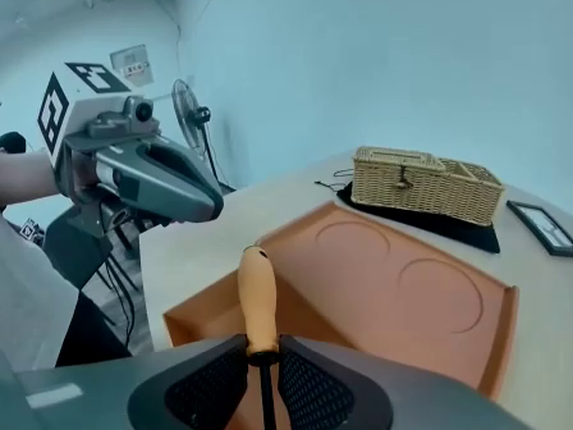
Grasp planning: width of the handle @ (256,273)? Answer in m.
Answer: Around 0.023 m, I'd say.
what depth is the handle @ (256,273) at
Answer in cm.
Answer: Roughly 13.4 cm.
